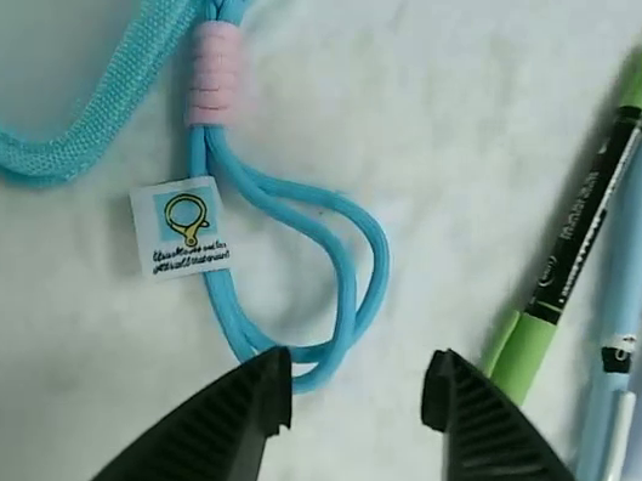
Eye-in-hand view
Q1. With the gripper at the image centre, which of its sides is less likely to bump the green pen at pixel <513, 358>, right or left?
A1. Left

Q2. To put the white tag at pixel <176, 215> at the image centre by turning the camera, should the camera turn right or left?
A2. Left

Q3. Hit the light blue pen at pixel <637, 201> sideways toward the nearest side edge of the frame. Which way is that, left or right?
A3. Right

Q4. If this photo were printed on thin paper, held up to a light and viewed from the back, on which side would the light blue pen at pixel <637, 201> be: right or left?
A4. Left

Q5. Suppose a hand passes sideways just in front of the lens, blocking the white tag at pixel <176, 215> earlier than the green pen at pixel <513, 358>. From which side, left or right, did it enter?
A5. Left

